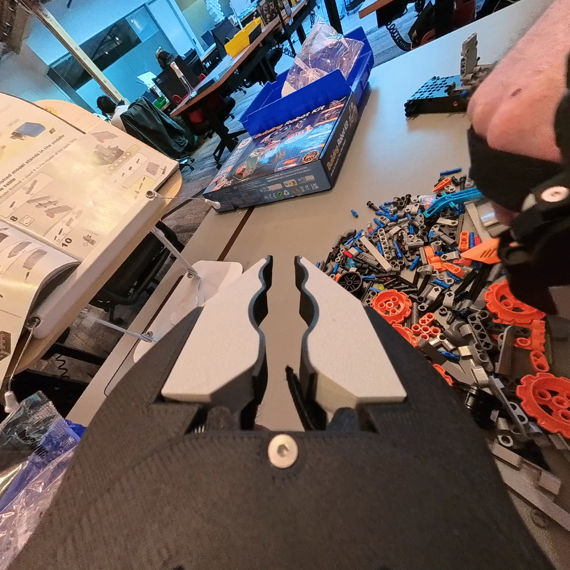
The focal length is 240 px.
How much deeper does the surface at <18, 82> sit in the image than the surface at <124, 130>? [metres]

1.57

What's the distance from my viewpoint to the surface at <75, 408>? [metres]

0.44

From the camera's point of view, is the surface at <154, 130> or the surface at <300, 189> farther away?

surface at <154, 130>

